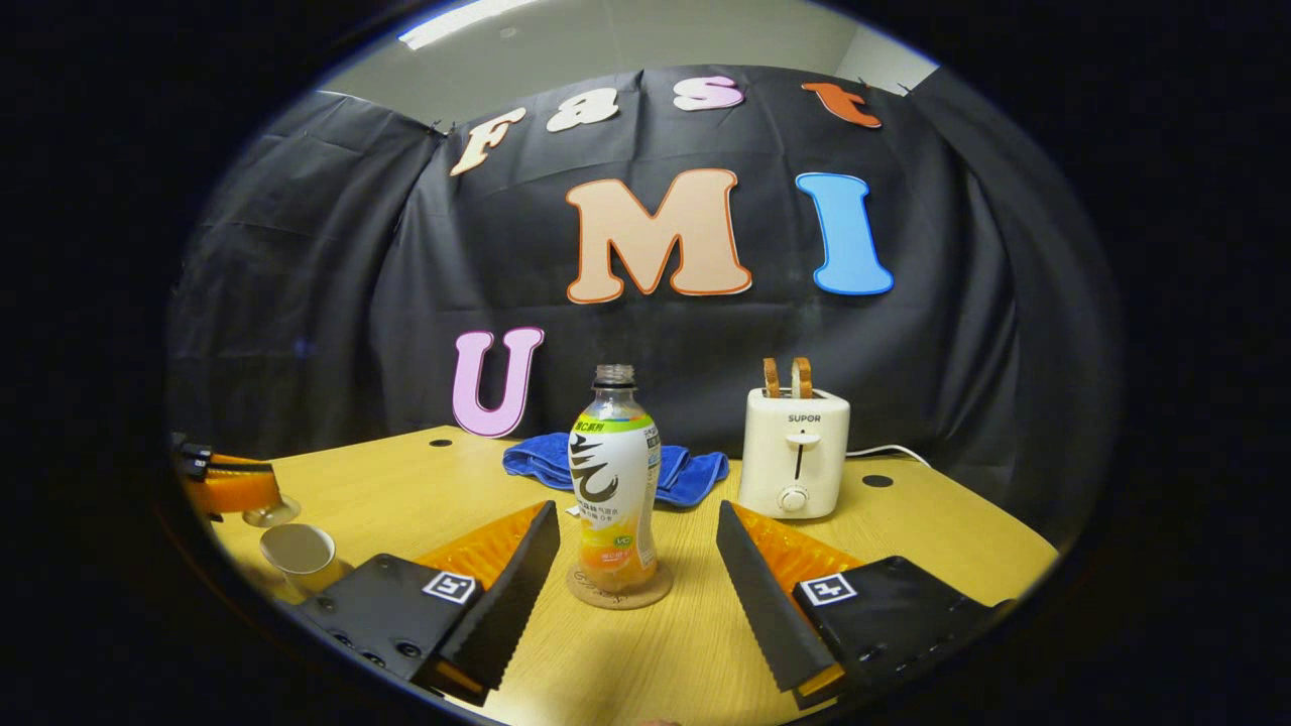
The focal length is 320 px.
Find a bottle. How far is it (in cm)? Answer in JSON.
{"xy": [615, 480], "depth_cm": 19.3}
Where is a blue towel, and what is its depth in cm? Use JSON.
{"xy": [675, 469], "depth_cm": 47.5}
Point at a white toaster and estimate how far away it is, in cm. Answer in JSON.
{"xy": [795, 454], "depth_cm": 32.7}
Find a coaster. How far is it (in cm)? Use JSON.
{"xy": [617, 589], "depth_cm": 20.4}
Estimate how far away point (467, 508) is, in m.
0.345
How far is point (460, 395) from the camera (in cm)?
76.7
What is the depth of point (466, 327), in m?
0.788
